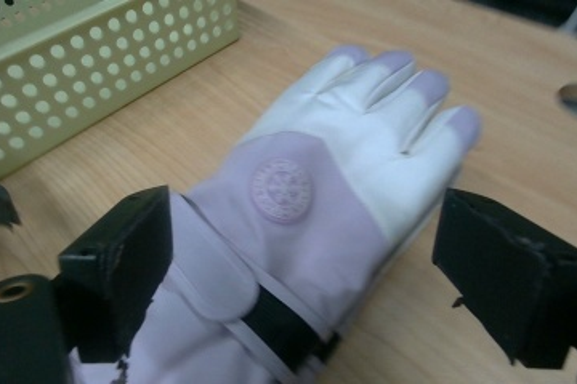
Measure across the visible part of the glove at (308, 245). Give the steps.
Real size: about 8.7 cm
Edge pixels: (211, 176), (368, 287)
Size in pixels = sqrt((368 - 211)^2 + (287 - 176)^2) = 192 px
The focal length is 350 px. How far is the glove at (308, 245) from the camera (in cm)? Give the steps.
Distance from the camera = focal length * real size / size in pixels = 350 * 8.7 / 192 = 15.9 cm
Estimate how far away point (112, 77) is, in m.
0.281
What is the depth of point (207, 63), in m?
0.337
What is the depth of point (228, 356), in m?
0.129
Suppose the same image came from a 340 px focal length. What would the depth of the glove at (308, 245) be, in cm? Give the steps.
Distance from the camera = focal length * real size / size in pixels = 340 * 8.7 / 192 = 15.4 cm
